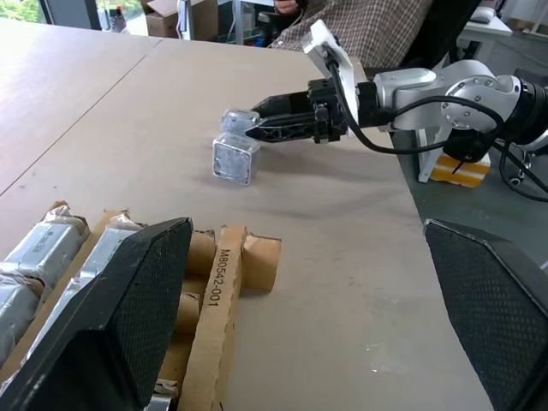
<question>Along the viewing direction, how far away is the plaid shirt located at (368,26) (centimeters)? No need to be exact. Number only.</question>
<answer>89</answer>
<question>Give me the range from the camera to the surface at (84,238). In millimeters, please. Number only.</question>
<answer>224</answer>
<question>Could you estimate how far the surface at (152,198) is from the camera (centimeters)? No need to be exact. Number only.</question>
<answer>30</answer>
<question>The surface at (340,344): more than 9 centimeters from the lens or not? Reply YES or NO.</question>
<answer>YES</answer>
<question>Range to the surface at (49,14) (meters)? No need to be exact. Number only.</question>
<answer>1.11</answer>
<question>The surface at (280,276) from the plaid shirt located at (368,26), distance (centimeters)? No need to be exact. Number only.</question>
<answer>87</answer>
